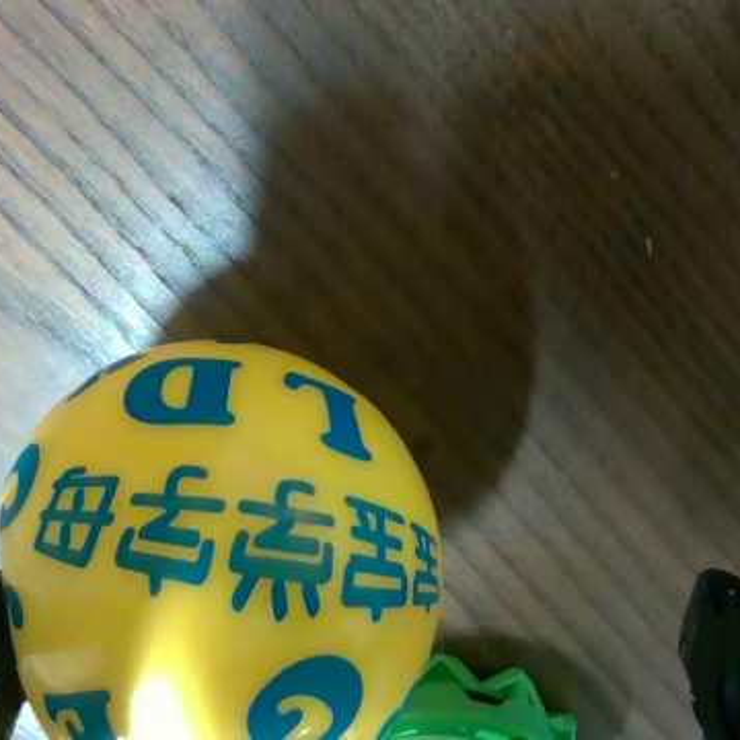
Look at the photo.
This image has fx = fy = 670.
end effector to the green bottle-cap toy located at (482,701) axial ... 0.8 in
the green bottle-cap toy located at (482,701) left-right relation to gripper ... right
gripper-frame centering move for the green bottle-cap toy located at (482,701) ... 1.1 in to the right and 1.9 in down
